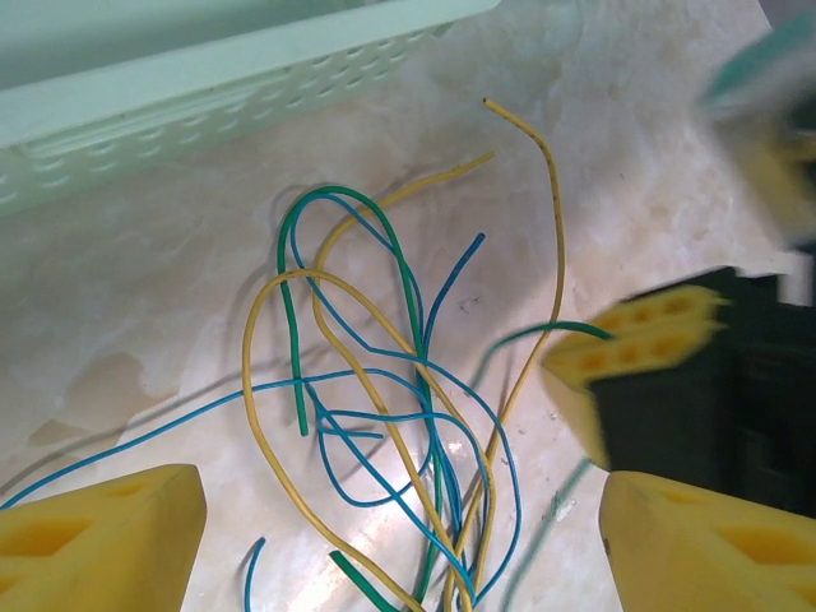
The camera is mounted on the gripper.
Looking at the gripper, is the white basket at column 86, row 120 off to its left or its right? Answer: Left
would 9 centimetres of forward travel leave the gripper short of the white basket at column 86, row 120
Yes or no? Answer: No
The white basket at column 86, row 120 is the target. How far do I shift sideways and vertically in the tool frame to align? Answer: Left by 6.9 centimetres, up by 6.2 centimetres
